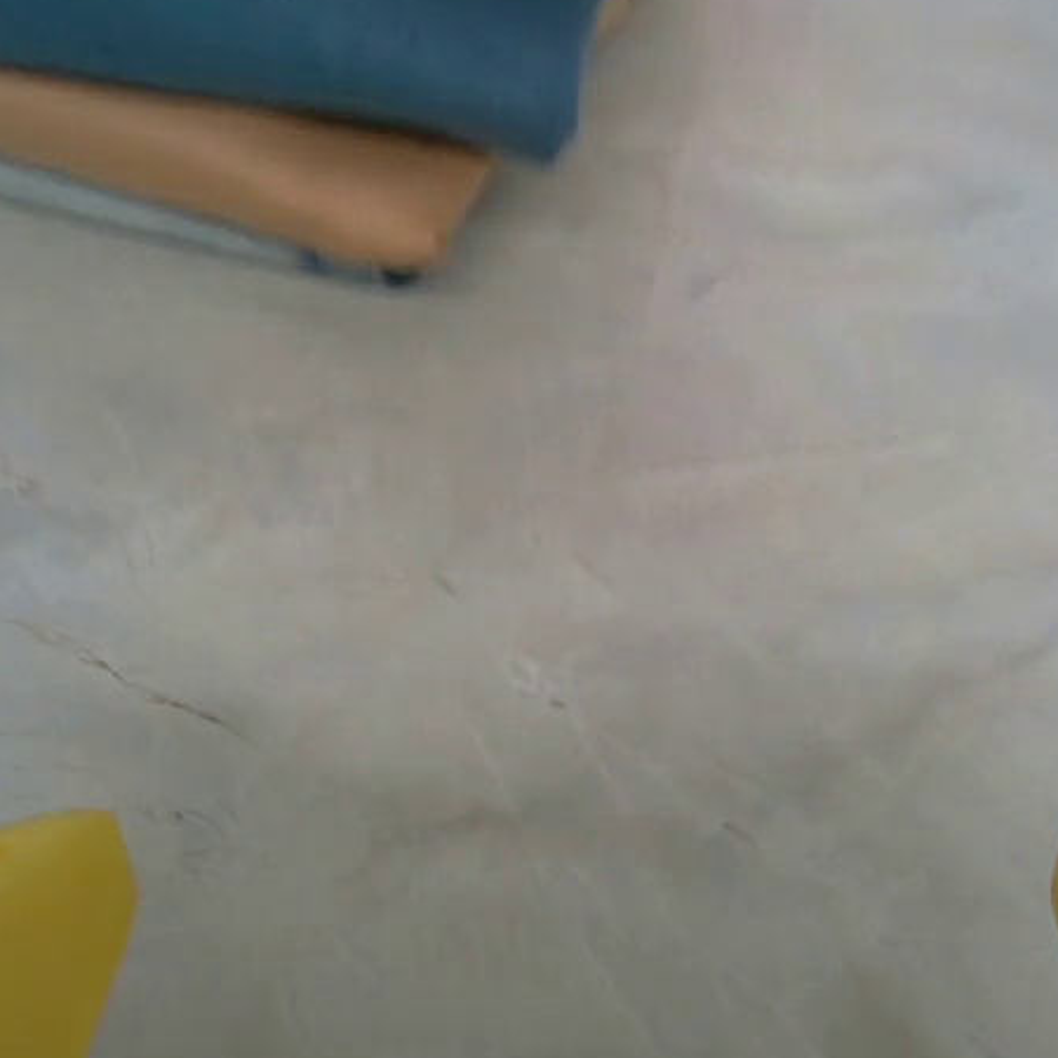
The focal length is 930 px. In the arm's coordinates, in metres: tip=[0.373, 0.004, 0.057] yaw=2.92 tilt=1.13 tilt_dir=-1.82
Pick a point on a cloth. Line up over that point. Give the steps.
Cloth: at (459, 41)
Where the gripper would land: (575, 948)
Offset right in the picture ≈ -0.021 m
Offset up in the picture ≈ 0.114 m
Picture right, in the arm's axes = (cos(yaw), sin(yaw)) = (cos(2.92), sin(2.92)) = (-0.976, 0.220)
Picture up, in the arm's axes = (-sin(yaw), cos(yaw)) = (-0.220, -0.976)
Move = offset right * picture right + offset up * picture up = -0.021 * (-0.976, 0.220) + 0.114 * (-0.220, -0.976) = (-0.005, -0.116) m
New position = tip + move = (0.373, 0.004) + (-0.005, -0.116) = (0.368, -0.112) m
Distance to move = sqrt((-0.005)^2 + (-0.116)^2) = 0.116 m
Already lined up (within 0.02 m)? 0.116 >= 0.02, so no
